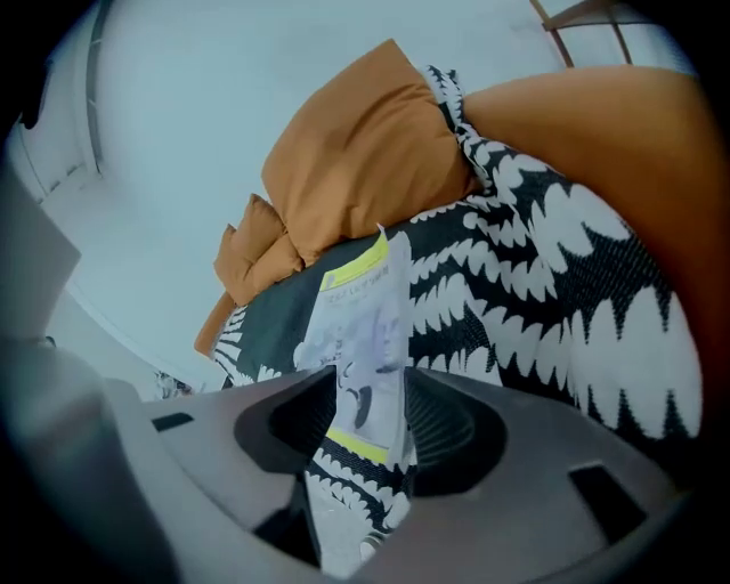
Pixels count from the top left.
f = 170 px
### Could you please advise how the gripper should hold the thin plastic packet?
Gently, without crushing it

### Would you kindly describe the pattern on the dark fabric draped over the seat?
White scalloped, leaf-like shapes

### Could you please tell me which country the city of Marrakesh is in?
Marrakesh is in Morocco.

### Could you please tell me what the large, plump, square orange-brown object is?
A cushion

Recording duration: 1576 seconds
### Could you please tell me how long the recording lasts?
1576 seconds

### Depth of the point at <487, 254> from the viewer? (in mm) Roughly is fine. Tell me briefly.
The point at <487, 254> has a depth from the camera of 157 millimeters.

